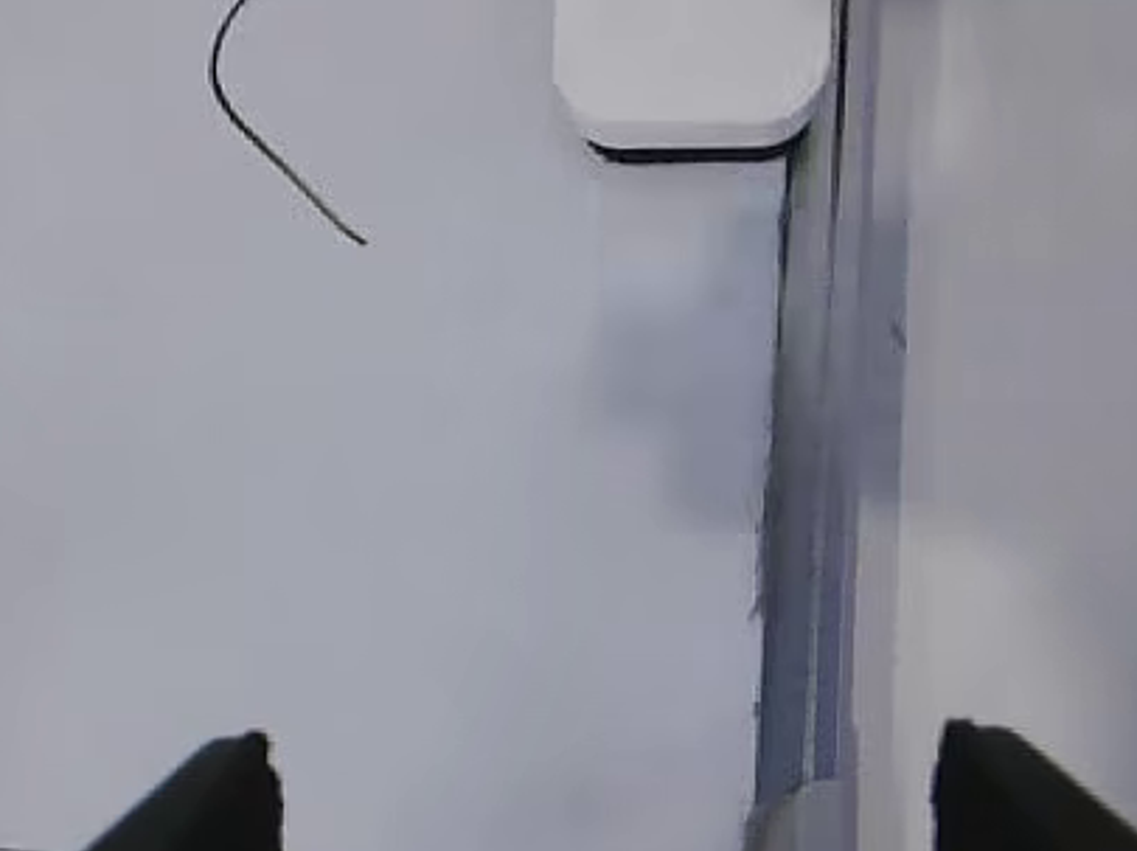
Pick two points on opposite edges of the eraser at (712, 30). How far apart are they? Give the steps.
Physical span: about 6.0 cm
Edges: (554, 30), (829, 30)
Apparent span = 829 - 554 = 275 px
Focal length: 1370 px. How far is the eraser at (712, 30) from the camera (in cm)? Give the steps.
Distance from the camera = focal length * physical span / apparent span = 1370 * 6.0 / 275 = 29.9 cm
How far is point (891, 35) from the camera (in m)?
0.34
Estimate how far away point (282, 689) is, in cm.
29.3
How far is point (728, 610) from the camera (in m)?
0.29
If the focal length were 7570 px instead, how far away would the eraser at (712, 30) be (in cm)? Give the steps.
Distance from the camera = focal length * physical span / apparent span = 7570 * 6.0 / 275 = 165.2 cm
